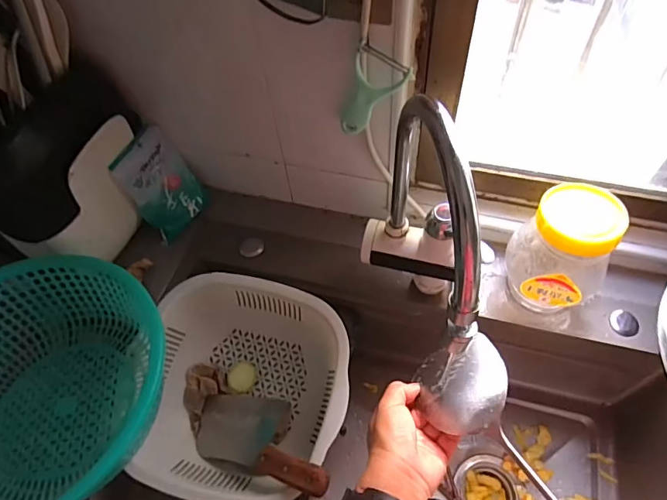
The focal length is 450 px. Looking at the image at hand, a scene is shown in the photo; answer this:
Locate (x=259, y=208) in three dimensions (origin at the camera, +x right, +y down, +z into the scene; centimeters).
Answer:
(-11.4, -6.5, 71.7)

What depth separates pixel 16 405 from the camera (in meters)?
0.555

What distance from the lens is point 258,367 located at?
673 mm

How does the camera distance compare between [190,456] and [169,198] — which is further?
[169,198]

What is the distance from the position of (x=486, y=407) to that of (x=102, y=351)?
1.507 feet

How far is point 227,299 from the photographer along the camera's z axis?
0.671 meters

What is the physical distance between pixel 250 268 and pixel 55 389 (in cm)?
27.4

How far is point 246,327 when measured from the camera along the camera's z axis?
0.684 metres

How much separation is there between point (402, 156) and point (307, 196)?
0.970ft

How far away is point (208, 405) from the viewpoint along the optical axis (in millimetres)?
651

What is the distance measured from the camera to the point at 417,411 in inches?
18.45

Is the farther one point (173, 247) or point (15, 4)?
point (173, 247)

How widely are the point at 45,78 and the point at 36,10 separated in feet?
0.223

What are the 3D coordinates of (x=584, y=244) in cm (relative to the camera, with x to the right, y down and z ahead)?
(27.2, -0.6, 46.6)

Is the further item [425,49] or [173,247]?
[173,247]

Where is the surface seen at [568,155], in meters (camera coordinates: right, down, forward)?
(0.360, -0.144, 0.663)

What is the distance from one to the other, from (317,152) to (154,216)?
0.831 ft

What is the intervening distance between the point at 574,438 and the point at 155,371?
616mm

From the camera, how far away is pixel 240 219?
717 millimetres

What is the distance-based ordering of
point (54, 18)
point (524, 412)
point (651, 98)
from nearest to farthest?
point (54, 18)
point (651, 98)
point (524, 412)

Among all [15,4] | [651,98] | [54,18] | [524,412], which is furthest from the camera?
[524,412]

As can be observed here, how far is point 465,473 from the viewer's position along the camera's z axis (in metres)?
0.684

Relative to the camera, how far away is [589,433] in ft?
2.218
